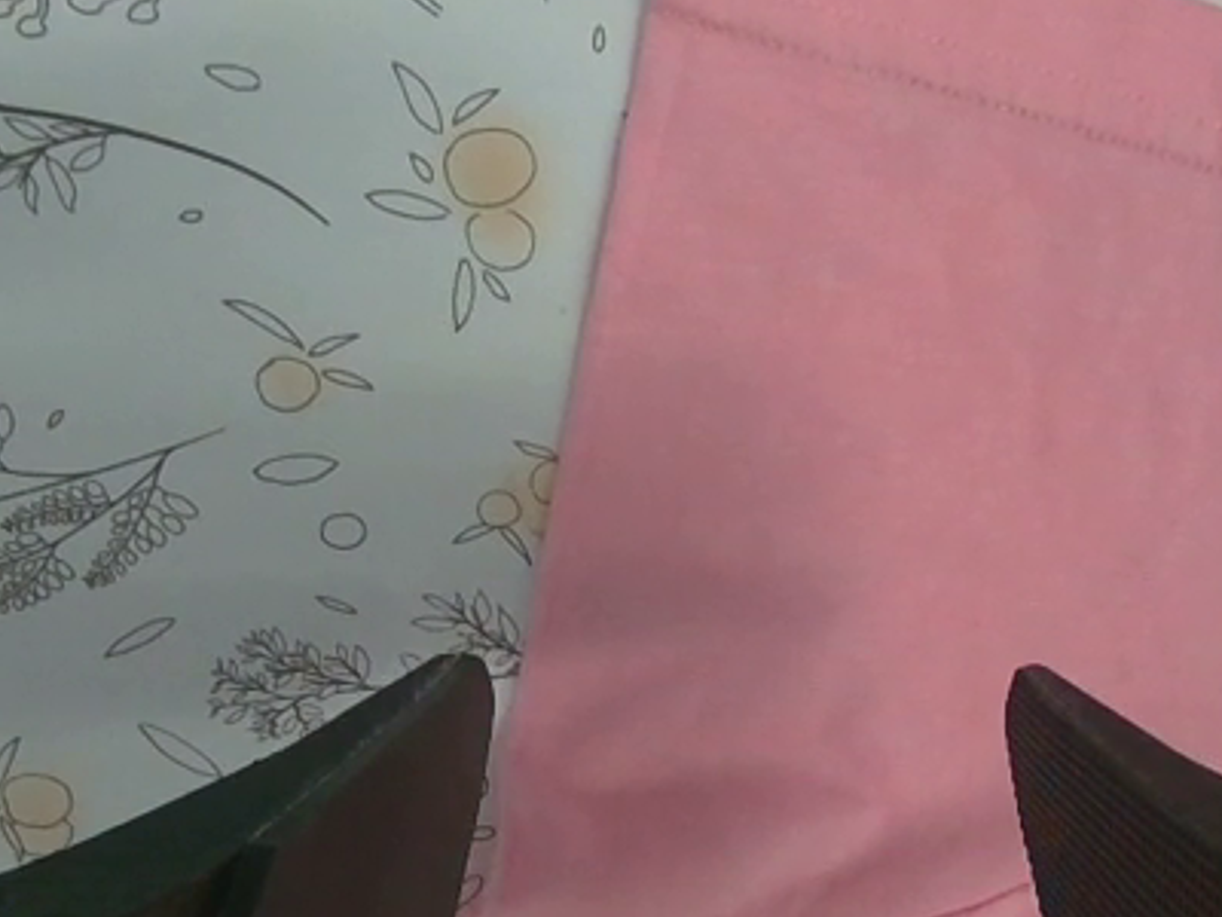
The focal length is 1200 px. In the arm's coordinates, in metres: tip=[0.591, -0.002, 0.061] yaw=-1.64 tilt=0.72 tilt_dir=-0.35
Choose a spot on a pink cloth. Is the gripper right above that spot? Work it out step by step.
Pink cloth: pixel (1073, 319)
Spot straight below the gripper: (677, 605)
Offset right in the picture ≈ 0.065 m
Offset up in the picture ≈ 0.045 m
Picture right, in the arm's axes = (cos(yaw), sin(yaw)) = (cos(-1.64), sin(-1.64)) = (-0.069, -0.998)
Picture up, in the arm's axes = (-sin(yaw), cos(yaw)) = (0.998, -0.069)
Move = offset right · picture right + offset up · picture up = 0.065 · (-0.069, -0.998) + 0.045 · (0.998, -0.069) = (0.040, -0.068) m
Target = tip + move = (0.591, -0.002) + (0.040, -0.068) = (0.631, -0.070) m
Distance to move = √(0.040² + (-0.068)²) = 0.079 m
Lined up (within 0.02 m)? 0.079 ≥ 0.02, so no
